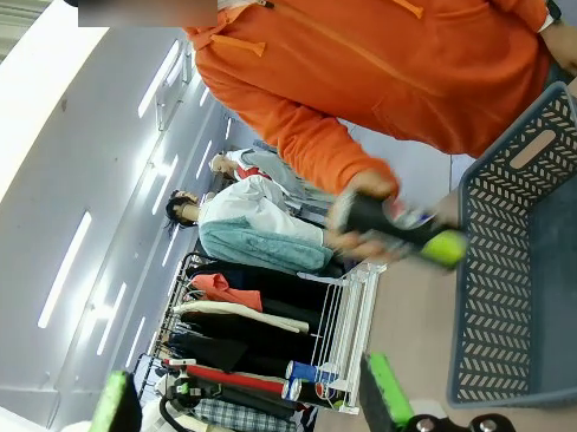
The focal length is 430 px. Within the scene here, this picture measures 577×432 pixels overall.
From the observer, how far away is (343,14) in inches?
21.64

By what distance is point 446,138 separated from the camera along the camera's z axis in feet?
2.309

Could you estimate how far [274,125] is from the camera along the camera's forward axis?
699 mm

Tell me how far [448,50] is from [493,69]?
8.6 cm

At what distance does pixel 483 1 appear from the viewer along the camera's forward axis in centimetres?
54.8

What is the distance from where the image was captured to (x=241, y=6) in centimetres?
56.1

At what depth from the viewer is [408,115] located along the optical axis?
66.2 centimetres

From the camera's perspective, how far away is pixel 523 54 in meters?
0.581

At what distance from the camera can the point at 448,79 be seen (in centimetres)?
59.0

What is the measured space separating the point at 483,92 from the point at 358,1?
23.8 cm

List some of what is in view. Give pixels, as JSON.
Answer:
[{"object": "held can", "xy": [400, 233]}, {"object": "basket", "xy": [506, 274]}]

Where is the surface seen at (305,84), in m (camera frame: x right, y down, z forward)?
(0.029, -0.203, 0.644)

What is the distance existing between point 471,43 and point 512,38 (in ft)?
0.283

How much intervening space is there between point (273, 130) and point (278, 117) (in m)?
0.025

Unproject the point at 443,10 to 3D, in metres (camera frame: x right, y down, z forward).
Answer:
(0.225, -0.291, 0.540)
